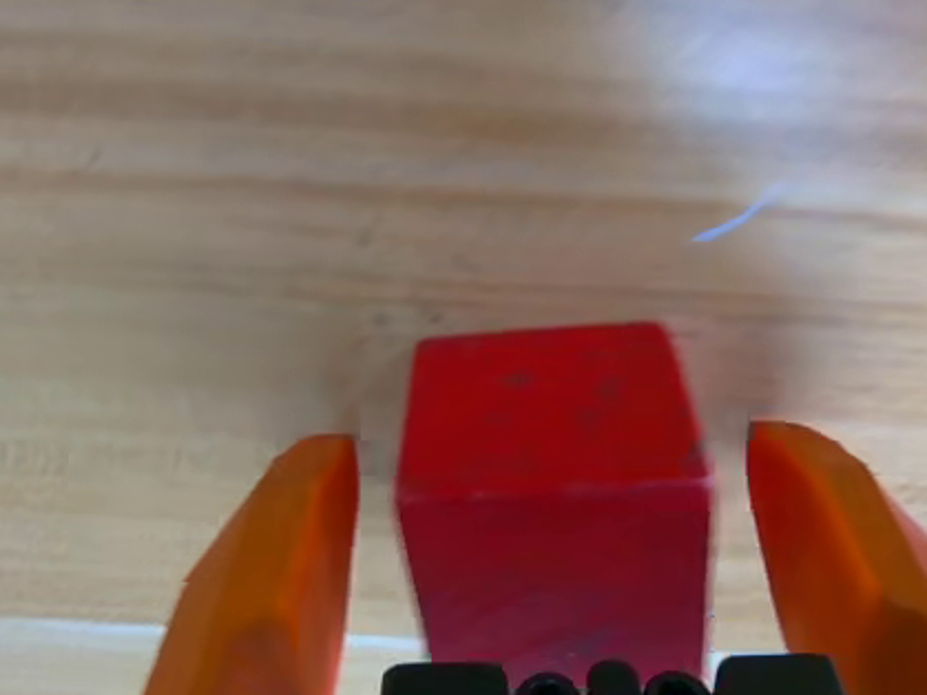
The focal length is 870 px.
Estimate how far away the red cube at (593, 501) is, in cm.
10.9
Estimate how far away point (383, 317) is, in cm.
13.8
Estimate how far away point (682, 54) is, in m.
0.115
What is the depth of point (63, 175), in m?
0.125
